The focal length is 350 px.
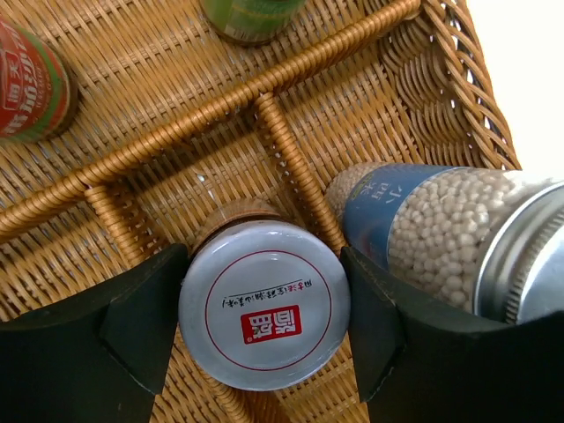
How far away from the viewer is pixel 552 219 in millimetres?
78

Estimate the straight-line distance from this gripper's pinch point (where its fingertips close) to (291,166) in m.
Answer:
0.043

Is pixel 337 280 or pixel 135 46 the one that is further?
pixel 135 46

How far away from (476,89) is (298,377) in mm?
156

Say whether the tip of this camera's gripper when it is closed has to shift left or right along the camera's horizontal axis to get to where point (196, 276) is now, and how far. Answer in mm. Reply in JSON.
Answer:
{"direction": "left", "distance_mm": 21}

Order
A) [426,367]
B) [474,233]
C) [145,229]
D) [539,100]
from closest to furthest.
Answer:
[426,367] < [474,233] < [145,229] < [539,100]

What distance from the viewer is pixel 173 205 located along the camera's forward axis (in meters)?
0.201

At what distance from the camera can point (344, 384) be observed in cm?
24.6

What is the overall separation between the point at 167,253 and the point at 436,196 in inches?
3.90

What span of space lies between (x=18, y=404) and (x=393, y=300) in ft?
0.260

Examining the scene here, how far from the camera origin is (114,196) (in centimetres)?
15.5

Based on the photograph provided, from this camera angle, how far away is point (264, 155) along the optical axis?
0.206 m

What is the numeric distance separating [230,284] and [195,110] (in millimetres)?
76

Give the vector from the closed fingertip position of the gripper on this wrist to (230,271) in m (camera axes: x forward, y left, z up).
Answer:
(-0.036, 0.009, -0.002)

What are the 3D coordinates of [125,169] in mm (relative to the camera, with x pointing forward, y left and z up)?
(147, 64, 19)

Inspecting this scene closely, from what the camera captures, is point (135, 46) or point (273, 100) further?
point (135, 46)

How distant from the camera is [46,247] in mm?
190

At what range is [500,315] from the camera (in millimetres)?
82

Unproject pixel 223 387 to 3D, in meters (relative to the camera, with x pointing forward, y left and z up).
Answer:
(0.170, 0.026, -0.085)

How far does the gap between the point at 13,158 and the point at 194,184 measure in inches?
3.69

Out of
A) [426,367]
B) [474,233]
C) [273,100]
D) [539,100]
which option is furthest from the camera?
[539,100]

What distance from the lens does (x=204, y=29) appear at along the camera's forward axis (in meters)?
0.188

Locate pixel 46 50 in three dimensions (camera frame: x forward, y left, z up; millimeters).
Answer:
(147, 98, 70)

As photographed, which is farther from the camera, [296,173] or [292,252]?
[296,173]

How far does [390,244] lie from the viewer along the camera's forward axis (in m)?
0.129

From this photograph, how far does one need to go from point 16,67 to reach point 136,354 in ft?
0.351

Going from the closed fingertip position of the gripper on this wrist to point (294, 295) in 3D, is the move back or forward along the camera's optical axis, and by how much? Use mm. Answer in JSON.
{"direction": "back", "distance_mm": 32}
